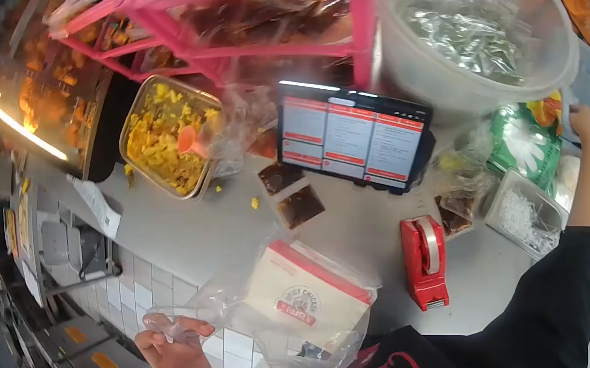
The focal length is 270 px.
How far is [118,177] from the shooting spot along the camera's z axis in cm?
61.9

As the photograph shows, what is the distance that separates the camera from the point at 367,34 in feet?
0.864

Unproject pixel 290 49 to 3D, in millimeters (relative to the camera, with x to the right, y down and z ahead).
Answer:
(-10, -168, 304)

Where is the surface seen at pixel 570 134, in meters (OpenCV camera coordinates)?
(0.507, -0.091, 0.287)

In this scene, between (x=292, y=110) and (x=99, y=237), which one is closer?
(x=292, y=110)

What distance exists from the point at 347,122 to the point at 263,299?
314mm

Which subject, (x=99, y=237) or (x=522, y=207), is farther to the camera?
(x=99, y=237)

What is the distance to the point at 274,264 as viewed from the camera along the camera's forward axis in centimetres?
38.8

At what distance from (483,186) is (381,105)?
0.230 m

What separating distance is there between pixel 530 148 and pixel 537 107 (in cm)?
8.0

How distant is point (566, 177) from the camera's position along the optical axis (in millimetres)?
313

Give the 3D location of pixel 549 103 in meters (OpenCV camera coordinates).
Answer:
(0.455, -0.148, 0.298)

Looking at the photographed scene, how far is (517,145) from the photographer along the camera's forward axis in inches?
13.86

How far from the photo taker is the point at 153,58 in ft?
1.859

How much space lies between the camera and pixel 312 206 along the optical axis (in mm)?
495

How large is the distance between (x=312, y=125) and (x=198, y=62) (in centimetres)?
24.5

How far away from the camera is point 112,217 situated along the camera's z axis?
0.620 metres

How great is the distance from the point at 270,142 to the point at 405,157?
25.5 centimetres

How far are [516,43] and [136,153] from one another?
80.9 centimetres

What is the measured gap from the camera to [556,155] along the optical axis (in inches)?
12.69
